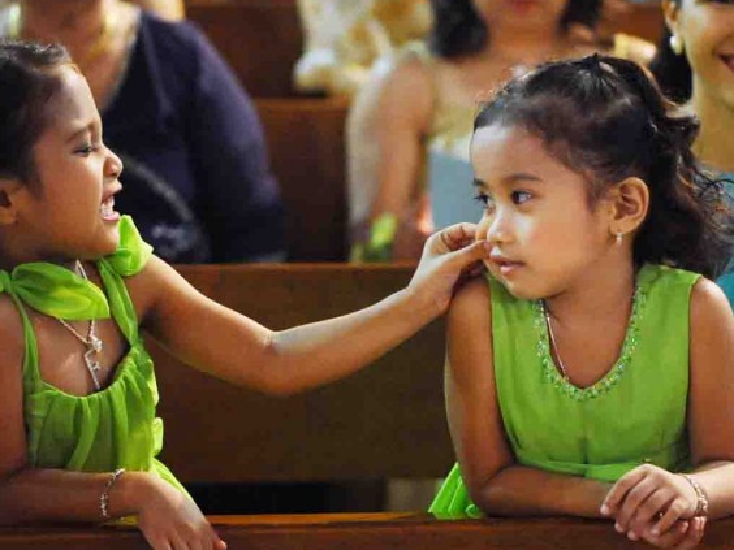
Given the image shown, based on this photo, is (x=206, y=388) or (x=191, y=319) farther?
(x=206, y=388)

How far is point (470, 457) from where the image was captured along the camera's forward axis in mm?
2277

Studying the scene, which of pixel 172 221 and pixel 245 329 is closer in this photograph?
pixel 245 329

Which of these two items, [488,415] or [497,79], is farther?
[497,79]

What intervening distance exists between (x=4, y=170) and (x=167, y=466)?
0.75m

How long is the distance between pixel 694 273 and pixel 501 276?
26cm

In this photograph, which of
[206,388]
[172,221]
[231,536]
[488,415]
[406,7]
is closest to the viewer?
[231,536]

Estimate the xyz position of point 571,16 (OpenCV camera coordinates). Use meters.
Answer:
(0.42, -0.53, 3.91)

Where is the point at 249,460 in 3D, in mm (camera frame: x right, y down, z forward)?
(-172, 272, 2823)

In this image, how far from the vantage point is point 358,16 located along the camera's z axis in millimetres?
4677

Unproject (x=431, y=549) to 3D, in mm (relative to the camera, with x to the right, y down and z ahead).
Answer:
(65, 278, 1950)

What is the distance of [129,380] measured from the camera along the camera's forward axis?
2244 mm

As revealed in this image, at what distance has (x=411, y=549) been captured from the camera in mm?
1949

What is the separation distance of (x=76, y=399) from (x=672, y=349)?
691 mm

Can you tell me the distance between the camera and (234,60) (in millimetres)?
4851

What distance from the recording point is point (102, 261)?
7.46 ft

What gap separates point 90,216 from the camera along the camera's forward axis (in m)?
2.17

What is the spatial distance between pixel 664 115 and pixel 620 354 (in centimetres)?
29

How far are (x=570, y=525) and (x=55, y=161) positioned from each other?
0.71 metres

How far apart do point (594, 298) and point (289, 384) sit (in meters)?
0.38

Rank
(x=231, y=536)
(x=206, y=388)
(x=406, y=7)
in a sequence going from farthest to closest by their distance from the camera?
(x=406, y=7), (x=206, y=388), (x=231, y=536)

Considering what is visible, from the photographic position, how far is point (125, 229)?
231cm

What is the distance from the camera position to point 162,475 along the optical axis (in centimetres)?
238
